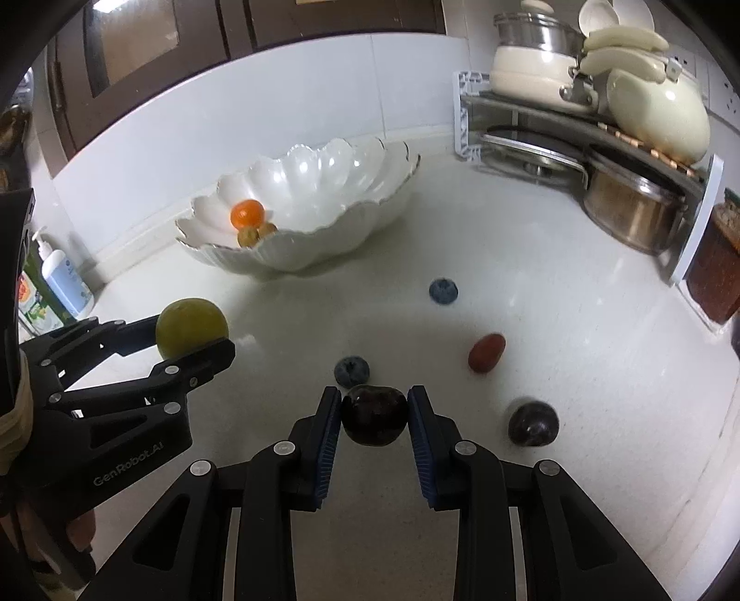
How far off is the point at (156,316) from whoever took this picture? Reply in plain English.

Roughly 144 mm.

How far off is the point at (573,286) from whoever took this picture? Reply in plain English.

Roughly 214 mm.

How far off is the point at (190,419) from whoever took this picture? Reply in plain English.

Roughly 174 mm.

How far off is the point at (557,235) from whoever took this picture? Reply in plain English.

Roughly 268 mm.

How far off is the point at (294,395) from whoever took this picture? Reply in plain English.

Roughly 181 mm.

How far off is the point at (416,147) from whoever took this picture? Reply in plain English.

Roughly 437 mm.

